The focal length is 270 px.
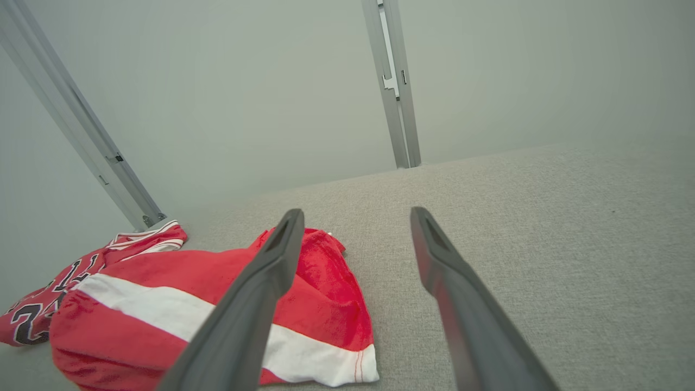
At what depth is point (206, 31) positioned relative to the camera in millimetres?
712

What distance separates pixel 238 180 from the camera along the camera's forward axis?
94.4 cm

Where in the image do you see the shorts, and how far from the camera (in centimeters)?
(163, 293), 23.9 centimeters

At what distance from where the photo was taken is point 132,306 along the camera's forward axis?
0.764 feet

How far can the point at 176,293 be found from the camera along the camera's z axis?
23.7 centimetres

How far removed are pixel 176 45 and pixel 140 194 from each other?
592 mm

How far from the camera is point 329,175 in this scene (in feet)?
2.852

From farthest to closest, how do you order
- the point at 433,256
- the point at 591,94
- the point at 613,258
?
the point at 591,94 > the point at 613,258 > the point at 433,256

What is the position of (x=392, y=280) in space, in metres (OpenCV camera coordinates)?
(0.046, 0.086, 0.267)

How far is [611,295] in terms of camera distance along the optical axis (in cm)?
19.9

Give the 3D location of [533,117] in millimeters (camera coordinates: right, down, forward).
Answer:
(479, -199, 677)

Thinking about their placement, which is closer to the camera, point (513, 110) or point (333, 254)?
point (333, 254)

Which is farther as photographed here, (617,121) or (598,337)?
(617,121)

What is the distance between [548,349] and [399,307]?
11.2 cm

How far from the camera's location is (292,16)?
0.661 metres

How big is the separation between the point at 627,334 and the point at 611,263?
0.220 ft

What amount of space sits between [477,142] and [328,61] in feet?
1.510

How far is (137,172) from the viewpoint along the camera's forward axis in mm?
1009

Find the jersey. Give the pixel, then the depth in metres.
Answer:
(81, 265), 0.399 metres
